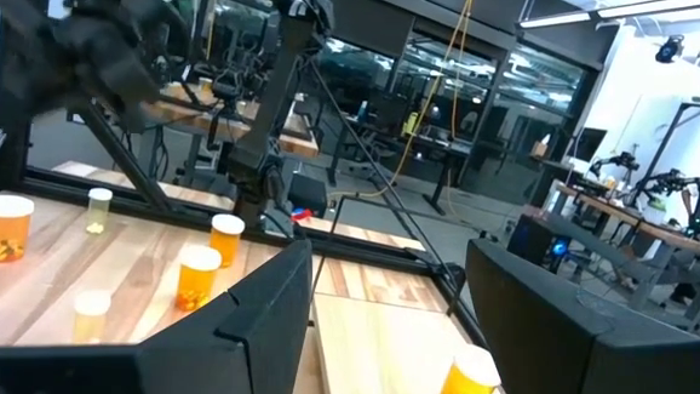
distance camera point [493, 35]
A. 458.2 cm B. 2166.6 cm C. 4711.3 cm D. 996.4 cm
A
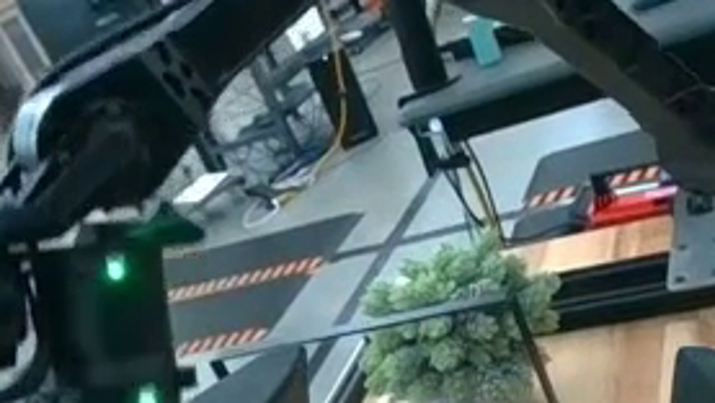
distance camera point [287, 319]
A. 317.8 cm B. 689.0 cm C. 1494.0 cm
A
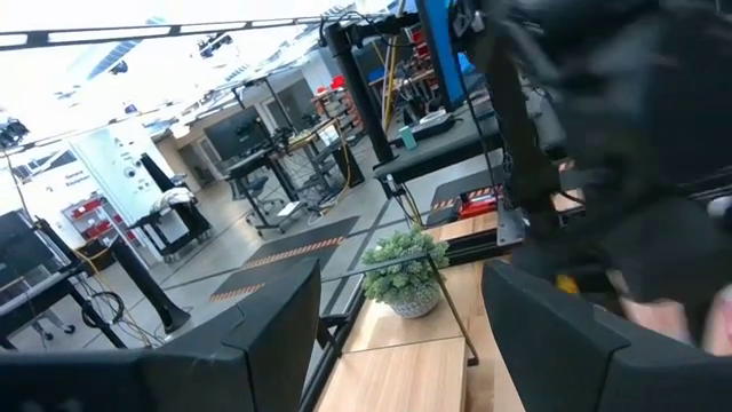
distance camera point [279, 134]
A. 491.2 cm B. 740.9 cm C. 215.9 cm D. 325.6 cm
A
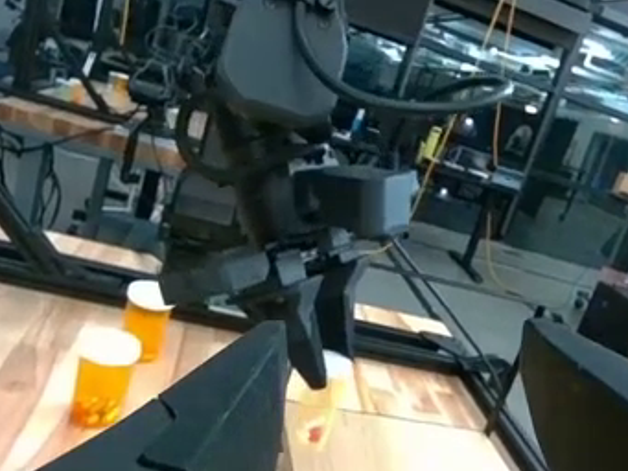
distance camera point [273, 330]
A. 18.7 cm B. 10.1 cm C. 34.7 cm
B
